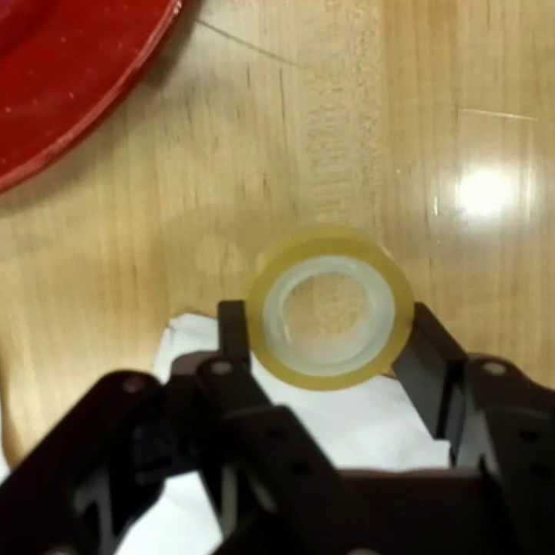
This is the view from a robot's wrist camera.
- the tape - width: 0.05 metres
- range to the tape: 0.16 metres
